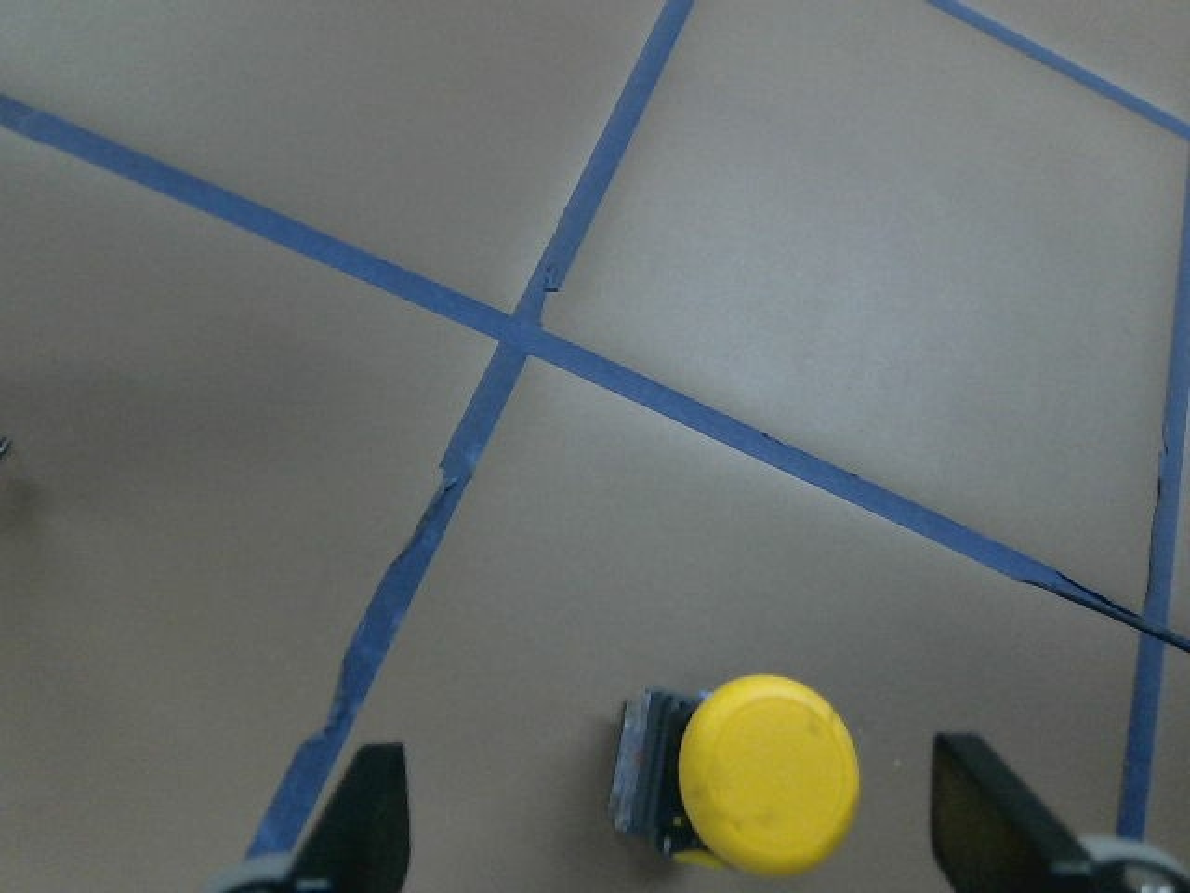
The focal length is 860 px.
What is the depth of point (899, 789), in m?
0.257
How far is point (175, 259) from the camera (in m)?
0.257
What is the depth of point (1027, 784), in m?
0.268
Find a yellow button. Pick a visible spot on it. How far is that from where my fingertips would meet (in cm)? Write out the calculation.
Where the fingertips would meet: at (662, 758), depth ≈ 16.0 cm
Yellow button: at (766, 758), depth ≈ 17.5 cm
Forward = object depth − fingertip depth = 17.5 − 16.0 = 1.5 cm
Right of the fingertips ≈ 2.2 cm
Down from the fingertips ≈ 0.6 cm
Distance = √(forward² + right² + down²) = √(1.5² + 2.2² + 0.6²) = 2.7 cm
